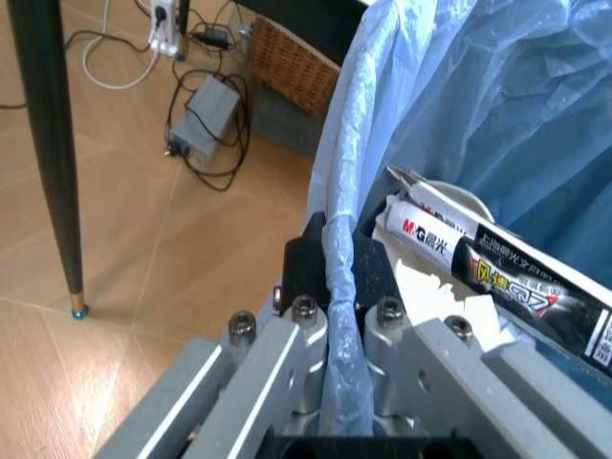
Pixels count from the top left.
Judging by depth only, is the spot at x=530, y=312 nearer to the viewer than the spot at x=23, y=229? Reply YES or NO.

YES

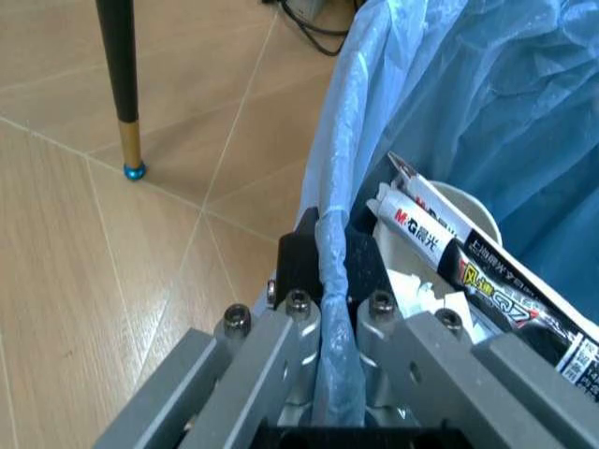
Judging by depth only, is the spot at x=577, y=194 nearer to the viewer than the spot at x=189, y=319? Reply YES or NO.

YES

